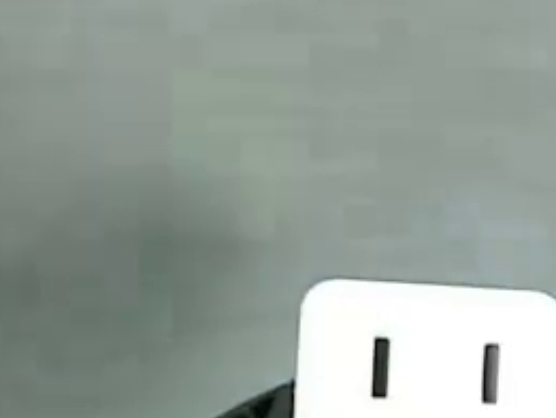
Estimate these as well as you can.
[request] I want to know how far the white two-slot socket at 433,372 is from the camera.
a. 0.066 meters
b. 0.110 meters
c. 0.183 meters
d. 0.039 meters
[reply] b
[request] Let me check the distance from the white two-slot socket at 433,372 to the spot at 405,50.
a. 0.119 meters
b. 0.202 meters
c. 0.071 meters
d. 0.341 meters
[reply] a
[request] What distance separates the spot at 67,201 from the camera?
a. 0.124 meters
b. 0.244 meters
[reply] b
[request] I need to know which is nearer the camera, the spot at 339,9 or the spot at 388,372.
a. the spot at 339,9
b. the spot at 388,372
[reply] b
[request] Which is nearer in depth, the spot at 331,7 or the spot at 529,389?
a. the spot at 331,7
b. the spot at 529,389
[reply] b
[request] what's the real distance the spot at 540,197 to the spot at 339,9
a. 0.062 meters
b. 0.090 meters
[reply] a
